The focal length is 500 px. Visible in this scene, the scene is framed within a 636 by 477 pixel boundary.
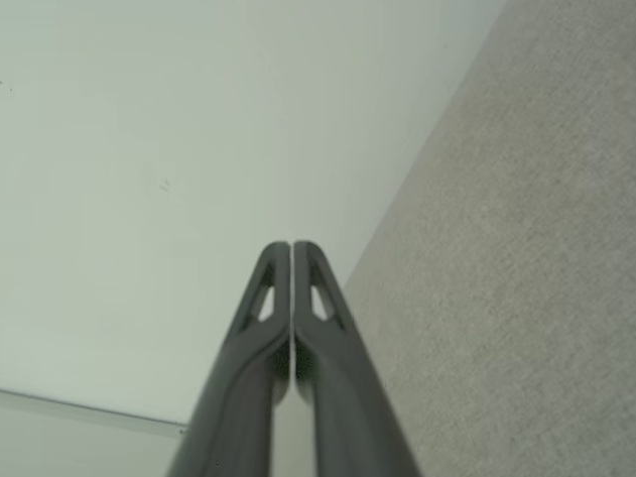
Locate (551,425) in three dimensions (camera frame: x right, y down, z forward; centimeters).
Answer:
(9.9, 7.9, 21.6)

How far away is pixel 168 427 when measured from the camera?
1.05 m

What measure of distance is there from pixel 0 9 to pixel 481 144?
573mm

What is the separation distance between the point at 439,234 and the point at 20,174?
584mm

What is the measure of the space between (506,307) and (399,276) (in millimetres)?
150

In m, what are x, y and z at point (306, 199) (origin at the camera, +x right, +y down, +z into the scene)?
(-0.016, -0.058, 0.722)

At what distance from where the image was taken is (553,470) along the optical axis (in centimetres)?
21.0

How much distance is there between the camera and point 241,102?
63.5cm

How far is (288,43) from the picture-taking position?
0.59 metres

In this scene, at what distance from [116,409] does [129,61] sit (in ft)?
2.40

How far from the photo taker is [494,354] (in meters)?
0.26

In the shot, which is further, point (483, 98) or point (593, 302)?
point (483, 98)

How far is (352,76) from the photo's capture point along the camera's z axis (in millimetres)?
615

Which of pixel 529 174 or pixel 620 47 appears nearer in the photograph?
pixel 620 47

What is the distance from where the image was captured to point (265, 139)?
0.67 m

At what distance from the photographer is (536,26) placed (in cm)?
32.1

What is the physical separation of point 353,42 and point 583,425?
0.50m

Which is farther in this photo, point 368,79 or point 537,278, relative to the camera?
point 368,79

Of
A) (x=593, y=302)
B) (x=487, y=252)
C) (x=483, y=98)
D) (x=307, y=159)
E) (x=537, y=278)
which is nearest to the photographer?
(x=593, y=302)

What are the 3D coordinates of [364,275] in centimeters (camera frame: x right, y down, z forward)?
(4.6, 3.7, 50.3)

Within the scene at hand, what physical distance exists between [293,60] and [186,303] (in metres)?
0.46

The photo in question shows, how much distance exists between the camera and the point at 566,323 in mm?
221

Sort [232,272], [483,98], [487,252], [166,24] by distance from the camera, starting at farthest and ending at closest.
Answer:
[232,272], [166,24], [483,98], [487,252]
